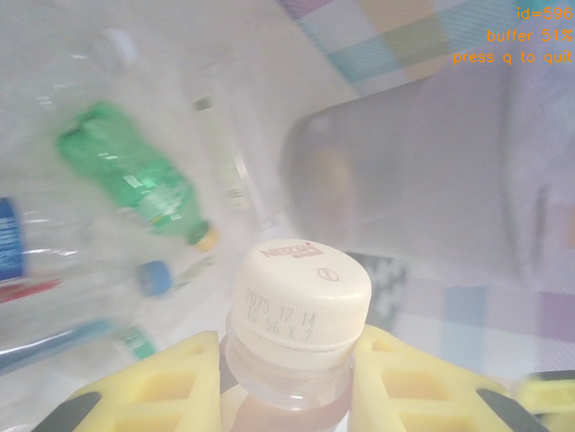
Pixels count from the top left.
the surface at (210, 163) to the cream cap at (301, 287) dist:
35 cm
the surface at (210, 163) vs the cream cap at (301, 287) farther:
The surface at (210, 163)
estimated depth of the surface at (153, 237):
35 cm
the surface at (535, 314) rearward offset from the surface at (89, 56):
38 cm
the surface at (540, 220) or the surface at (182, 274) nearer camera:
The surface at (182, 274)
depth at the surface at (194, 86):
38 cm
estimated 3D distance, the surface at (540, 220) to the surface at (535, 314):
31 cm
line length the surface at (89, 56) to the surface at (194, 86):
10 cm
